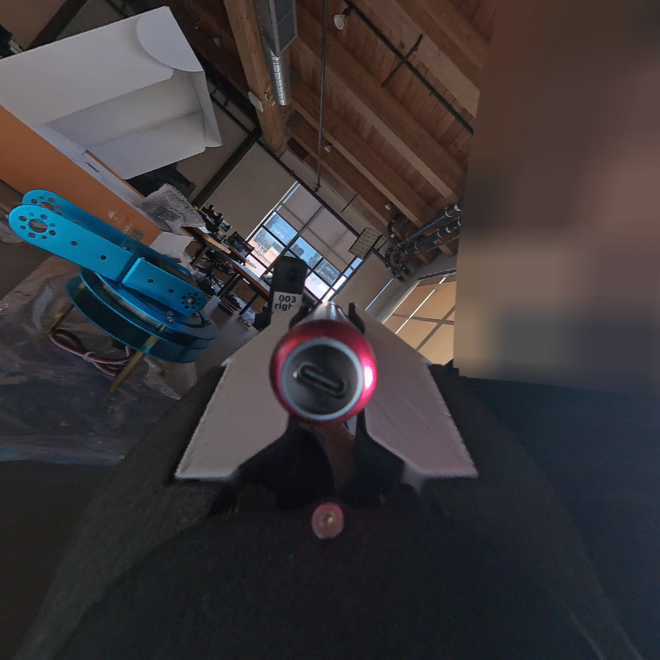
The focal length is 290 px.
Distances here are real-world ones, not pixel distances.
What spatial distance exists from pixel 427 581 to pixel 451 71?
3.43 meters

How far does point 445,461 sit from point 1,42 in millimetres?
6580

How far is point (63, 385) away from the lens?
20.8 cm

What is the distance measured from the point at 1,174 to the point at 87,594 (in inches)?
24.67

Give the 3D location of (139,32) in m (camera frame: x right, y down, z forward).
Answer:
(-0.266, -0.416, 0.412)

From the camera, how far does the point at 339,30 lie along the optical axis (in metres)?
3.29

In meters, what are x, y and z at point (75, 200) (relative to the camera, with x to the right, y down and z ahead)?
(-0.389, -0.198, 0.449)

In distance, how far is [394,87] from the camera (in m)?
3.41

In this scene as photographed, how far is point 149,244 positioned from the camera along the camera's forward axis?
0.49 meters

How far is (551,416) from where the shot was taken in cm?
25.0

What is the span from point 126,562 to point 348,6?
4.49m

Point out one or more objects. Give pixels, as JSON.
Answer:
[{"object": "white box", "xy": [110, 98]}]

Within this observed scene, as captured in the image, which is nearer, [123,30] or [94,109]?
[123,30]

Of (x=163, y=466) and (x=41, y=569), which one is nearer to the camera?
(x=163, y=466)

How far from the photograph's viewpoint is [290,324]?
116mm

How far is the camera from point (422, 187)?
458.5 centimetres

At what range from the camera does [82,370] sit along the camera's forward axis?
23.1 centimetres

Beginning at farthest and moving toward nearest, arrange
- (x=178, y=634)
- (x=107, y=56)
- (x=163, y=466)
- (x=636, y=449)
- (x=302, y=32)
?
(x=302, y=32), (x=107, y=56), (x=636, y=449), (x=163, y=466), (x=178, y=634)
